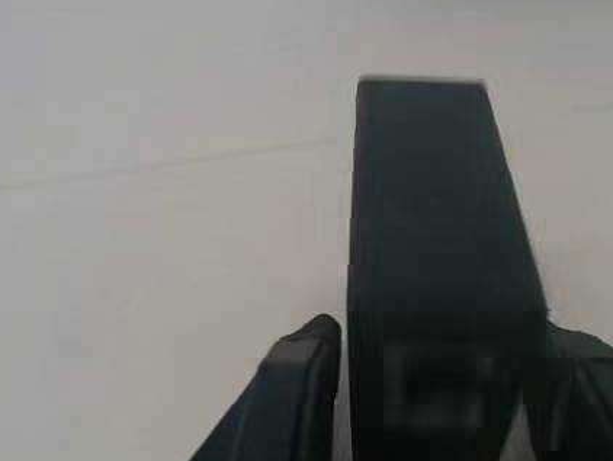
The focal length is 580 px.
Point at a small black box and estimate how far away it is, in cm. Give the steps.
Location: (446, 303)
Endpoints: (349, 309), (545, 309)
Size in pixels = 545 - 349 = 196 px
True size ≈ 2.5 cm
Distance = focal length · true size / size in pixels = 580 · 2.5 / 196 = 7.4 cm
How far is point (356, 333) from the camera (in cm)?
7.5
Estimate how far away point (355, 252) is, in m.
0.081
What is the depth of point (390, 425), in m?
0.083
